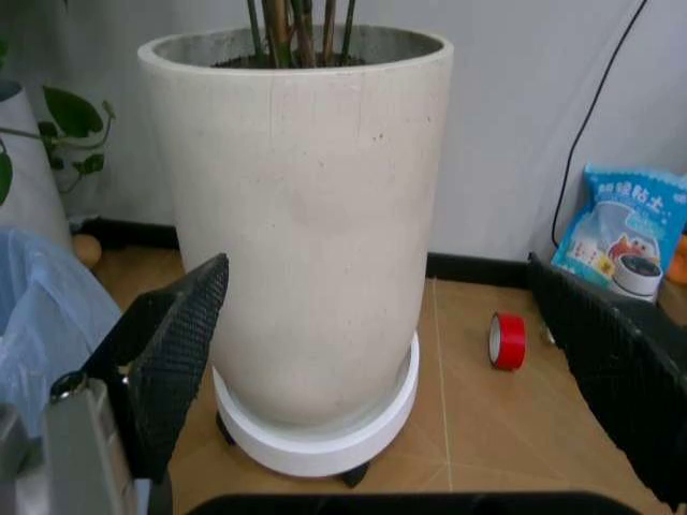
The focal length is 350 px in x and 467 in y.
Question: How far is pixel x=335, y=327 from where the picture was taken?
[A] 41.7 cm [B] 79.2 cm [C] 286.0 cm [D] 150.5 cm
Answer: [A]

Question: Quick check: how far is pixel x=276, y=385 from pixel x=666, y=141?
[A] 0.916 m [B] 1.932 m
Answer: [A]

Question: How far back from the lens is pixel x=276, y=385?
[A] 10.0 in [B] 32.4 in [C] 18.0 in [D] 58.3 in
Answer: [C]

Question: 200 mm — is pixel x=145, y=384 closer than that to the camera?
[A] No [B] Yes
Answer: [B]

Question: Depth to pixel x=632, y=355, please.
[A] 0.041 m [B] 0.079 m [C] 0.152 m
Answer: [B]

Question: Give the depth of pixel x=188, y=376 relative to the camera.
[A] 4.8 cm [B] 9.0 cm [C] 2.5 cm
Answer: [B]

